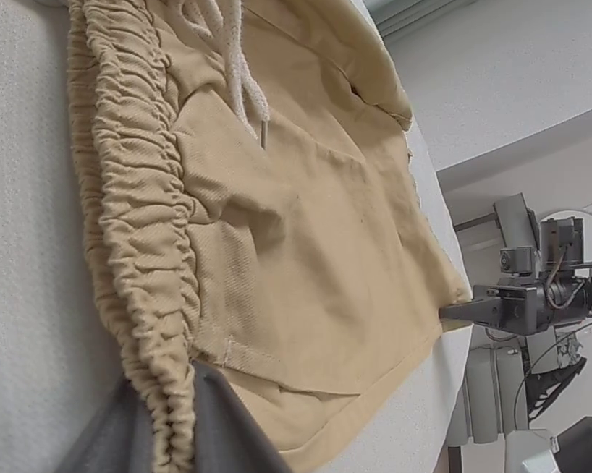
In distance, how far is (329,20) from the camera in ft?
0.690

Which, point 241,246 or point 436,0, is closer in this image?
point 241,246

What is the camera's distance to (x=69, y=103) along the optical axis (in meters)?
0.080

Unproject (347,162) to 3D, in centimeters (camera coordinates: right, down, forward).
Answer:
(3.6, -5.0, 26.3)

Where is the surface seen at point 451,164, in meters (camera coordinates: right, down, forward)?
(0.815, -0.344, 1.969)

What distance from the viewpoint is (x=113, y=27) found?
79mm

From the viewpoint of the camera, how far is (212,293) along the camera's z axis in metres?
0.093

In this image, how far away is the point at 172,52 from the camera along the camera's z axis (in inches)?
3.91

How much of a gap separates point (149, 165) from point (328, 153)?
171mm

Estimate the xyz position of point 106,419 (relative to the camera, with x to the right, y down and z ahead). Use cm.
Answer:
(-3.3, 3.7, 6.4)

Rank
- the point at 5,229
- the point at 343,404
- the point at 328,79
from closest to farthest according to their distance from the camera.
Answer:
the point at 5,229
the point at 343,404
the point at 328,79

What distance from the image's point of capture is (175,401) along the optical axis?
0.228 feet

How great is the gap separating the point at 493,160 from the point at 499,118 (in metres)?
0.275

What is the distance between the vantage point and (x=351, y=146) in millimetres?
271

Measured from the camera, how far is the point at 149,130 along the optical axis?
8.3 centimetres

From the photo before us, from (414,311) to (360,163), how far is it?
0.140 m

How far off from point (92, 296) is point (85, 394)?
0.024 m

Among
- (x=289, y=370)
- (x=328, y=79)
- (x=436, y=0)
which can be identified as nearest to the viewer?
(x=289, y=370)

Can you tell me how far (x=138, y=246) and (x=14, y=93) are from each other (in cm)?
5.3

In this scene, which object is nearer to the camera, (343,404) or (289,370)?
(289,370)

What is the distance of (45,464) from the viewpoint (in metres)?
0.062

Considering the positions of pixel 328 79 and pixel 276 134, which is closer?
pixel 276 134
